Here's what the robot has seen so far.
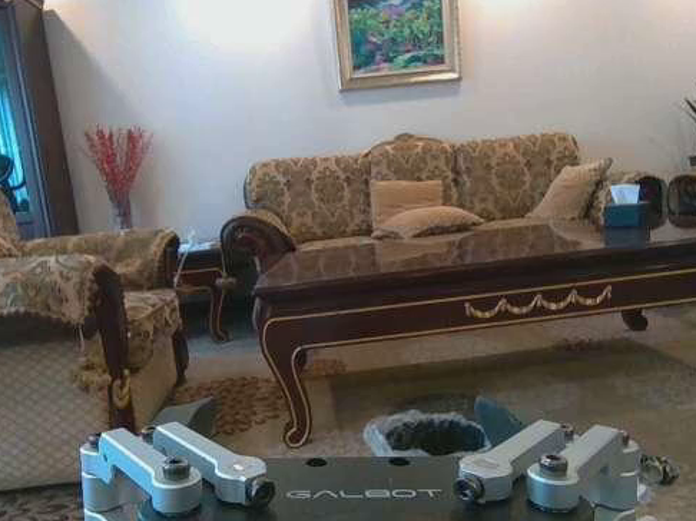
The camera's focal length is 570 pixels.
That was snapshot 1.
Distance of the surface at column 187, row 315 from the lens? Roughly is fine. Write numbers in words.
three hundred forty-two centimetres
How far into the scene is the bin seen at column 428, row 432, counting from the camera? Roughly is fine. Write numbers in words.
one hundred twenty-three centimetres
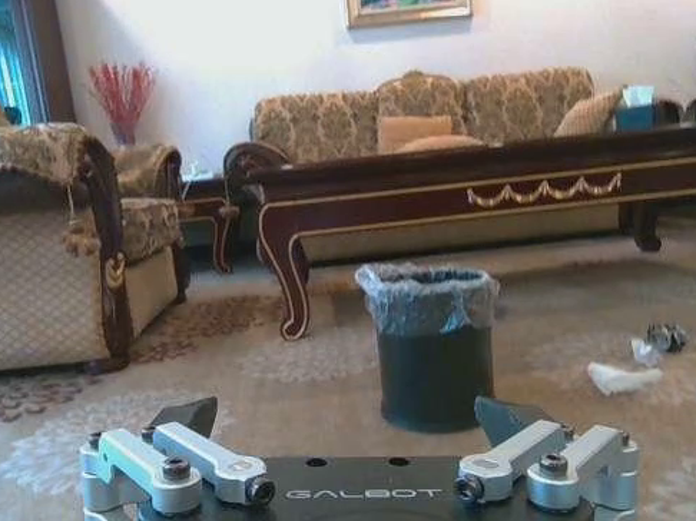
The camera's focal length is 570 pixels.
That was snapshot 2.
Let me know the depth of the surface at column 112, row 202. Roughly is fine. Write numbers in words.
one hundred fifty-five centimetres
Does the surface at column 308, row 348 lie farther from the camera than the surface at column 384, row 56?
no
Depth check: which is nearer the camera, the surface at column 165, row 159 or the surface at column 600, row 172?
the surface at column 600, row 172
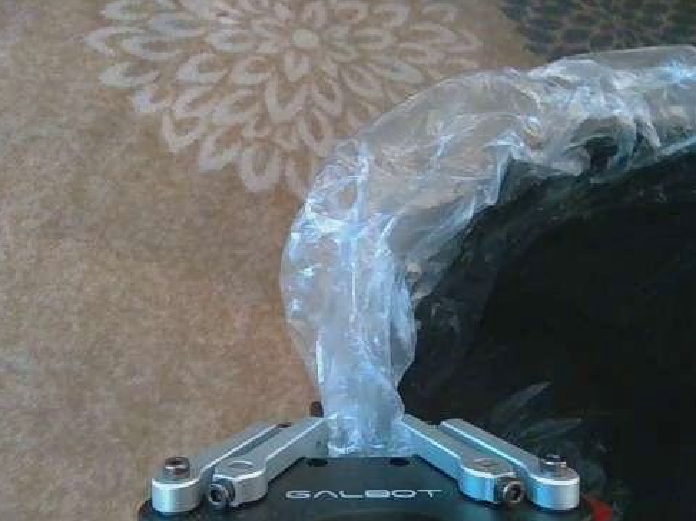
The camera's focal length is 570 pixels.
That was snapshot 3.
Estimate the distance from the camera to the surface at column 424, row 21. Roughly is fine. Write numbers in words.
seventy-three centimetres
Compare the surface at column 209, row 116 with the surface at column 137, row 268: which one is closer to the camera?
the surface at column 137, row 268
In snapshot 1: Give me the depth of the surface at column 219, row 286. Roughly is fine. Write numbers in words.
two hundred ninety-one centimetres
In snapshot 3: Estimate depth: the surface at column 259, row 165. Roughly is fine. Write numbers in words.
fifty-five centimetres
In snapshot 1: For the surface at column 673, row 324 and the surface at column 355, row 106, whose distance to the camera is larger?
the surface at column 355, row 106
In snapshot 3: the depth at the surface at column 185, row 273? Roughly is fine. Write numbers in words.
forty-eight centimetres
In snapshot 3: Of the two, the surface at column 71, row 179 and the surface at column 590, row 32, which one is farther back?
the surface at column 590, row 32
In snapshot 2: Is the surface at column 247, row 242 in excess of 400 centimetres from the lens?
no
